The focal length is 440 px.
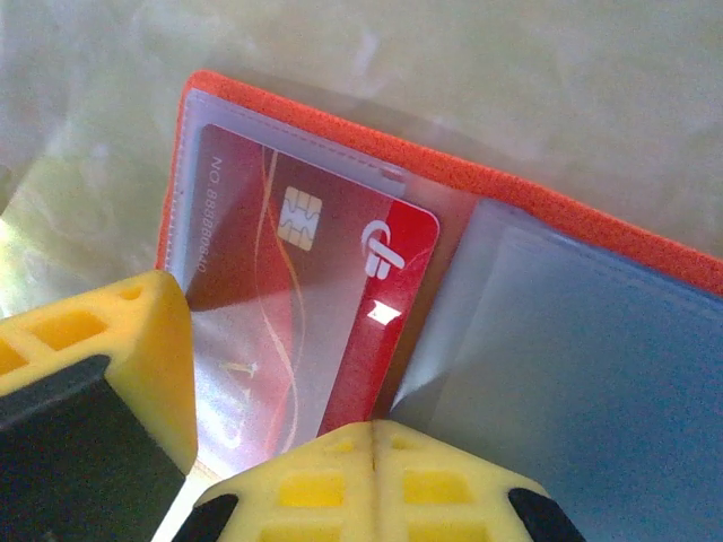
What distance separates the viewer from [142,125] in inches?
4.27

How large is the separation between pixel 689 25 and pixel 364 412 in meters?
0.089

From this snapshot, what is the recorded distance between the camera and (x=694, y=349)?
6.8cm

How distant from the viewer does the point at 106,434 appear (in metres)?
0.068

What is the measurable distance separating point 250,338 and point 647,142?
3.57 inches

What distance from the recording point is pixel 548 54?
0.224 feet

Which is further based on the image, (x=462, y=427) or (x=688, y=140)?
(x=462, y=427)

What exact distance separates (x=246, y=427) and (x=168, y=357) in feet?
0.142

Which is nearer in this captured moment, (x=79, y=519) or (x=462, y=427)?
(x=79, y=519)

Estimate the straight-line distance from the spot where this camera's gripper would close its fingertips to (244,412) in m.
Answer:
0.042

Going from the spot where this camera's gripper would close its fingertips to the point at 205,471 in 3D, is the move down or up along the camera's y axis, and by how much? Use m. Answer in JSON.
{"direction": "down", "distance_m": 0.025}

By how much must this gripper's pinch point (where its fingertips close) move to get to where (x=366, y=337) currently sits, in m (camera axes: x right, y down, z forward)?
(-0.001, -0.023, 0.001)

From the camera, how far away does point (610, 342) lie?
0.074 metres

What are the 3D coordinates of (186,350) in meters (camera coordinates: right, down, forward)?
(-0.039, 0.017, 0.096)

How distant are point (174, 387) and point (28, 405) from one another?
0.029m

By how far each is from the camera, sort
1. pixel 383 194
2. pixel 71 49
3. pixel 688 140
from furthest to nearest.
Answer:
pixel 71 49
pixel 383 194
pixel 688 140

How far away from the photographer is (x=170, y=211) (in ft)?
0.360

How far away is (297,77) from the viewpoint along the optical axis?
8.7 cm

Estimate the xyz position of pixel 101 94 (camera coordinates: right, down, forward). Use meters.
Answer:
(-0.068, -0.046, 0.112)

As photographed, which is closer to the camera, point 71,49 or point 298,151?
point 298,151

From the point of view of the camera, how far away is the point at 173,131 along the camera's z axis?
0.105 metres

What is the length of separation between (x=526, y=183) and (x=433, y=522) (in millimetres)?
54

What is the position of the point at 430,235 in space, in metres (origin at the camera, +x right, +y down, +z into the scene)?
(0.012, -0.007, 0.082)

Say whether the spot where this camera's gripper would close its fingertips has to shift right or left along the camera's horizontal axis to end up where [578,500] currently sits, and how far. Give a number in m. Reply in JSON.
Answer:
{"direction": "right", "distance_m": 0.039}

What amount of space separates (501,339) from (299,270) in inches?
1.74

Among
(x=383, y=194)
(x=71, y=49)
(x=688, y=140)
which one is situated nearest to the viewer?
(x=688, y=140)

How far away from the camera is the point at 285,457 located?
0.245 feet
